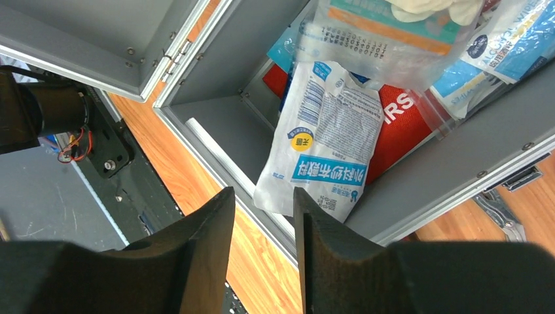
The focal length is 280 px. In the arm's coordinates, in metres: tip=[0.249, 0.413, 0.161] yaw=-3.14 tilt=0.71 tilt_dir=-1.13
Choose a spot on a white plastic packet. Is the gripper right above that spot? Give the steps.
White plastic packet: at (330, 122)
Where the gripper would land: (282, 176)
Gap right in the picture ≈ 0.021 m
Gap up in the picture ≈ 0.030 m
Picture right, in the arm's axes = (cos(yaw), sin(yaw)) = (cos(-3.14), sin(-3.14)) = (-1.000, -0.002)
Picture up, in the arm's axes = (-sin(yaw), cos(yaw)) = (0.002, -1.000)
Move = gap right * picture right + gap up * picture up = 0.021 * (-1.000, -0.002) + 0.030 * (0.002, -1.000) = (-0.021, -0.030) m
Goal = tip + move = (0.249, 0.413) + (-0.021, -0.030) = (0.228, 0.383) m
Distance to move = sqrt((-0.021)^2 + (-0.030)^2) = 0.037 m
Lined up (within 0.02 m)? 0.037 >= 0.02, so no
